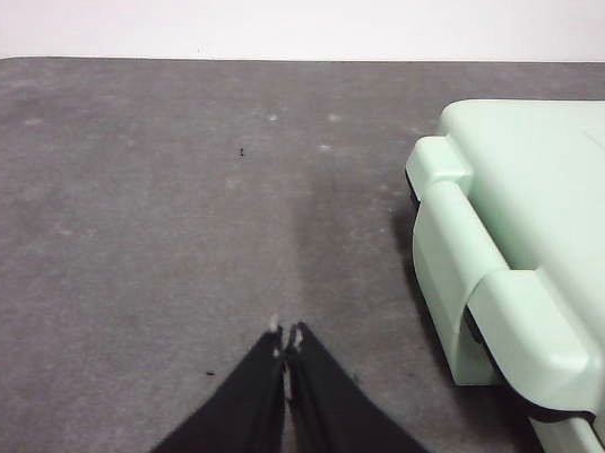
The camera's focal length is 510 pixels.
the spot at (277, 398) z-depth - 103mm
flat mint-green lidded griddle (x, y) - (551, 273)
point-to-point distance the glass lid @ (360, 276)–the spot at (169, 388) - not in view
